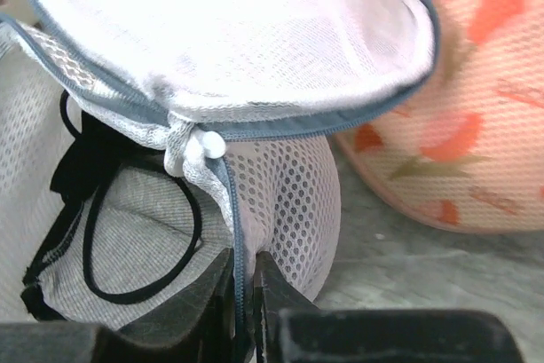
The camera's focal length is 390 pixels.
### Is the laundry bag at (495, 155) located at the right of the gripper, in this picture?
Yes

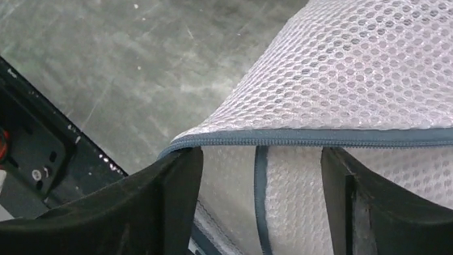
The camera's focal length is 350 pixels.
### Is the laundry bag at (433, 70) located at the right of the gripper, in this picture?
Yes

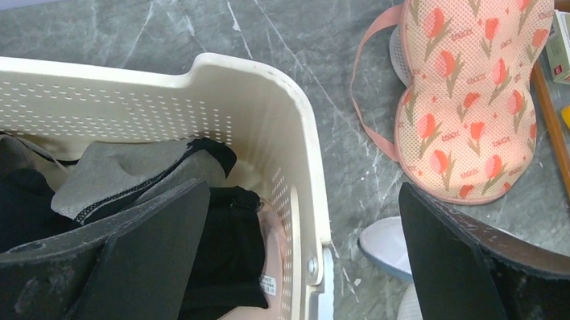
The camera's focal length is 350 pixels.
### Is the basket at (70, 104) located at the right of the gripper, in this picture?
No

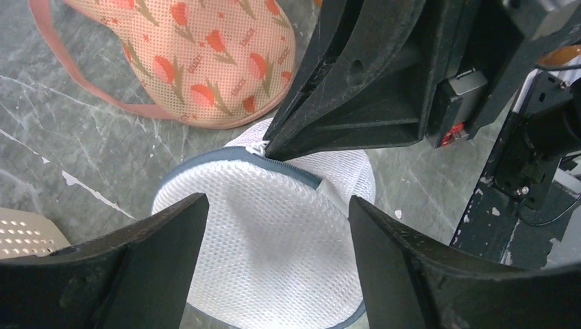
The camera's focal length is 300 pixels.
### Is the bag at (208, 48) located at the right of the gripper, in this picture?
No

